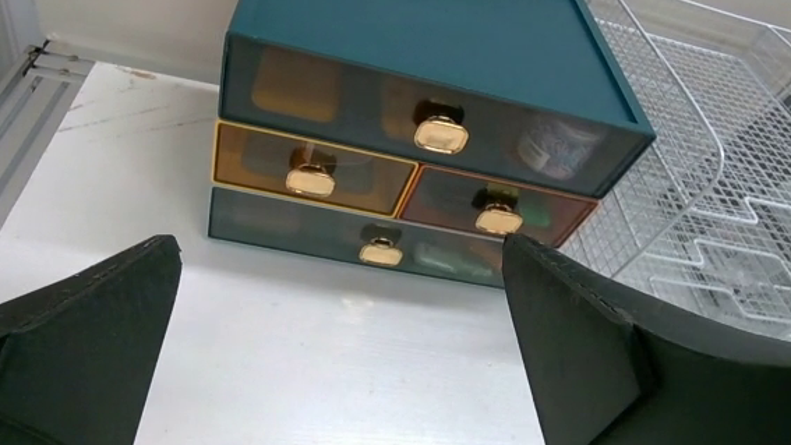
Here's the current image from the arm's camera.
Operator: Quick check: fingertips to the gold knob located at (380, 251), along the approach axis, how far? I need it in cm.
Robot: 19 centimetres from the fingertips.
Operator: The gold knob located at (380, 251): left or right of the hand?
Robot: Right for the gold knob located at (380, 251).
